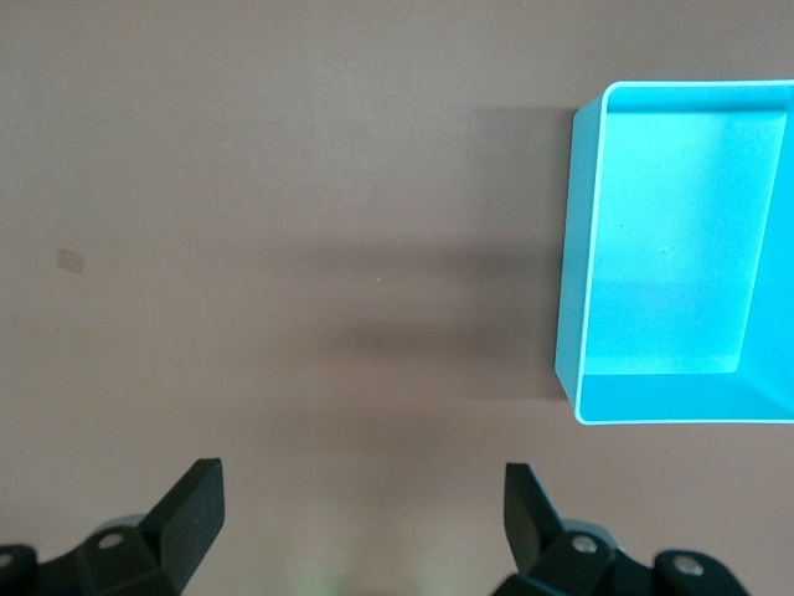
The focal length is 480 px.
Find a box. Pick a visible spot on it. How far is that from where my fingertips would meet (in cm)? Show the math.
Where the fingertips would meet: pixel (368, 474), depth ≈ 16.4 cm
Box: pixel (676, 325), depth ≈ 55.9 cm
Ahead = object depth − fingertip depth = 55.9 − 16.4 = 39.5 cm
Right of the fingertips ≈ 33.5 cm
Down from the fingertips ≈ -2.9 cm
Total distance = √(ahead² + right² + down²) = √(39.5² + 33.5² + (-2.9)²) = 51.9 cm
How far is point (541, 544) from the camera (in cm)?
11.3
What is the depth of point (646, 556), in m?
0.643
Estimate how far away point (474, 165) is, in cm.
51.6
